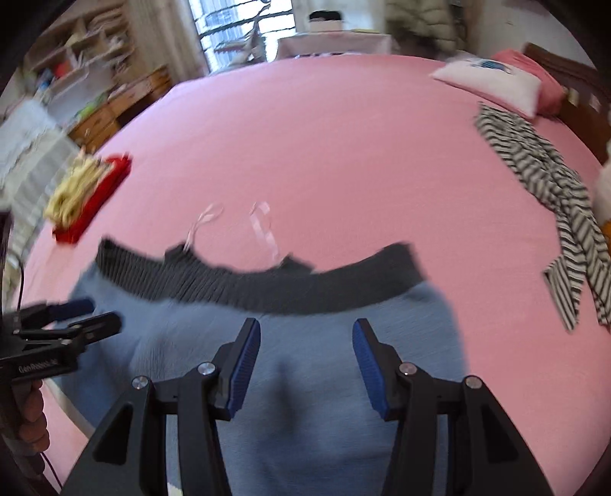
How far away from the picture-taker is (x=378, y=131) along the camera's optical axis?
342 mm

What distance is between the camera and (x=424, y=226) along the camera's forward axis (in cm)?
23.7

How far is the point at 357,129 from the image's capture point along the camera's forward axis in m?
0.349

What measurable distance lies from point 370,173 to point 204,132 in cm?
37.2

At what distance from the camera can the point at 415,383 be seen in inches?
2.62

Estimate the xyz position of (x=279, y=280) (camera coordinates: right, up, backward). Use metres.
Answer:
(-0.024, -0.015, -0.206)

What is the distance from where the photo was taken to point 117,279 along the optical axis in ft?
0.730

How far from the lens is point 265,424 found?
130 mm

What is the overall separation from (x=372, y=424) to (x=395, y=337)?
2.49 inches

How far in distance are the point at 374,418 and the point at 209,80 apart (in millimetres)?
1260

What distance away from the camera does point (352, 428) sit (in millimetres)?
124

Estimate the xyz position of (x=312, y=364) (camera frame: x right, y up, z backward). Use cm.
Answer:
(0.5, -6.9, -15.1)

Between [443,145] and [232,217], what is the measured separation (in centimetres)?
36.1

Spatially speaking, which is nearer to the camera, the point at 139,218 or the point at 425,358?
the point at 425,358

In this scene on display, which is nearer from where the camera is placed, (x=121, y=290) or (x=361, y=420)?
(x=361, y=420)

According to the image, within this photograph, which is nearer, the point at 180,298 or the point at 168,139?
the point at 180,298

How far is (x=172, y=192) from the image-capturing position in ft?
1.044
